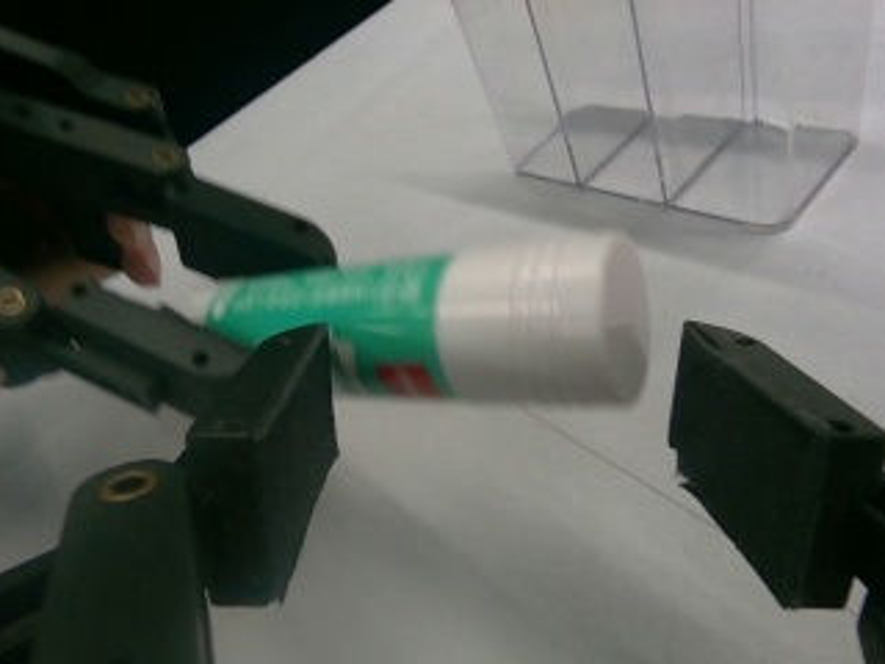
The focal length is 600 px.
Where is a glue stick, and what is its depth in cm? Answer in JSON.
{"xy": [493, 325], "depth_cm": 10.0}
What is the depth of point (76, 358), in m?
0.113
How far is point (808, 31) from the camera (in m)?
0.160
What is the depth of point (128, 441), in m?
0.258
